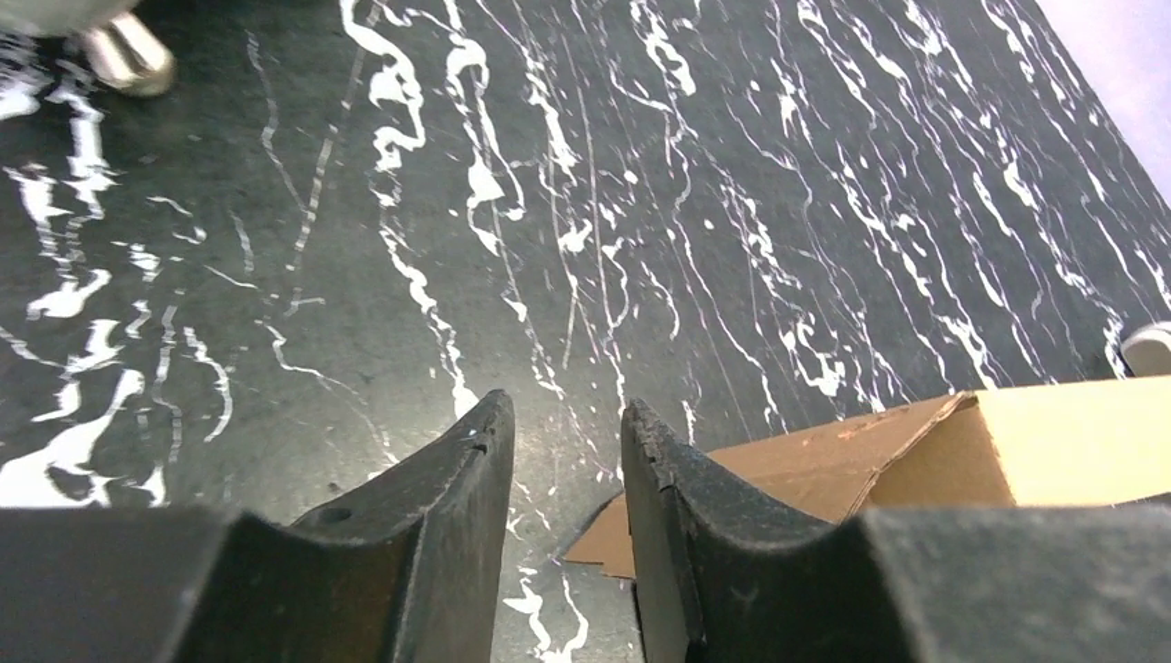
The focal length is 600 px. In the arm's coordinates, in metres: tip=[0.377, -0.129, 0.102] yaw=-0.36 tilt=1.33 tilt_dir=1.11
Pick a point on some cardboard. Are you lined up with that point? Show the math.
Cardboard: pixel (1055, 445)
Where the gripper would land if lowered vertically: (476, 475)
Gap right in the image ≈ 0.103 m
Gap up in the image ≈ -0.012 m, after correcting for the viewing angle (in raw pixels, the point is above the landing spot)
Image right, in the arm's axes = (cos(yaw), sin(yaw)) = (cos(-0.36), sin(-0.36)) = (0.936, -0.352)
Image up, in the arm's axes = (-sin(yaw), cos(yaw)) = (0.352, 0.936)
Move = gap right * image right + gap up * image up = 0.103 * (0.936, -0.352) + (-0.012) * (0.352, 0.936) = (0.092, -0.047) m
Goal = tip + move = (0.377, -0.129) + (0.092, -0.047) = (0.469, -0.176) m
Length of the move = sqrt(0.092^2 + (-0.047)^2) = 0.103 m
Lined up (within 0.02 m)? 0.103 >= 0.02, so no
